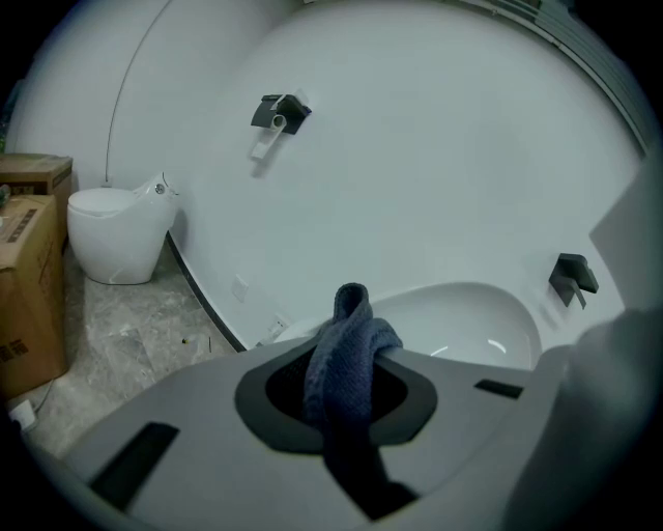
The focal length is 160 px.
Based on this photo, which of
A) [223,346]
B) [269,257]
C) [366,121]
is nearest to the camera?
[366,121]

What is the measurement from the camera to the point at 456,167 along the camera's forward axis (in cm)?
30.8

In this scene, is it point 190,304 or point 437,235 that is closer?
point 437,235

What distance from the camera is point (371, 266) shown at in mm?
415

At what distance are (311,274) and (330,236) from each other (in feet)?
0.431

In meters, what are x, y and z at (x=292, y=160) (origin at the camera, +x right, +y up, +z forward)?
(-0.133, 0.353, 0.479)

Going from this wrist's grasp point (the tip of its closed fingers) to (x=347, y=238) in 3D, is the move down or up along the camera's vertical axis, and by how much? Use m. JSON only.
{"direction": "up", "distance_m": 0.121}

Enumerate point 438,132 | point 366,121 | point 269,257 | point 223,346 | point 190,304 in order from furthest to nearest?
point 190,304 → point 223,346 → point 269,257 → point 366,121 → point 438,132

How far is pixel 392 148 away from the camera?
14.32 inches

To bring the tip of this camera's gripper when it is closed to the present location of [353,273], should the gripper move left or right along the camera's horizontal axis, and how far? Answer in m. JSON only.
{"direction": "right", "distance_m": 0.056}

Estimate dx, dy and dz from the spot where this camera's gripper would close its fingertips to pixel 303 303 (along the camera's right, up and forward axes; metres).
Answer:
(-0.101, -0.084, 0.393)

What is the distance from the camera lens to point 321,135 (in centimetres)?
43.3

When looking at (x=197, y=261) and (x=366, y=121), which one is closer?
(x=366, y=121)

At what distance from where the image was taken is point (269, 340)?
0.558 m

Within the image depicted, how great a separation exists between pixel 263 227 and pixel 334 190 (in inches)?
11.45

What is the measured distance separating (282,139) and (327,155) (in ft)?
0.734

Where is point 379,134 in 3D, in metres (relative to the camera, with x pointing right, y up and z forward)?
(0.142, 0.372, 0.370)

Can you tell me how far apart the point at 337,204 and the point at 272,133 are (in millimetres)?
364

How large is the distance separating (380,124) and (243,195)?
1.856ft

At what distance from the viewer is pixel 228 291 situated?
65.4 centimetres

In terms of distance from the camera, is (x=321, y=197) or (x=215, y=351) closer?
(x=321, y=197)

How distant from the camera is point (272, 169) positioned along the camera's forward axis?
0.511 m

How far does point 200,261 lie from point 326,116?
3.110 ft

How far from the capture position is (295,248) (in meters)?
0.497

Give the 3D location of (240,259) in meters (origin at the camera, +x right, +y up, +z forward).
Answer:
(-0.377, 0.009, 0.602)

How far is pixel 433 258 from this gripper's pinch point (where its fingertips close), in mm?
356

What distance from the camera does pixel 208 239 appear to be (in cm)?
69.4
